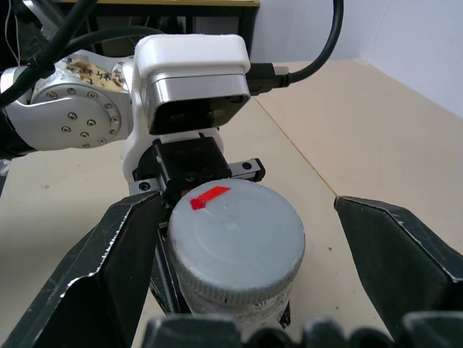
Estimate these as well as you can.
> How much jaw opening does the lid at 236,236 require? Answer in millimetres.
approximately 44 mm
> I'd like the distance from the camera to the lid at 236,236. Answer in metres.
approximately 0.093 m
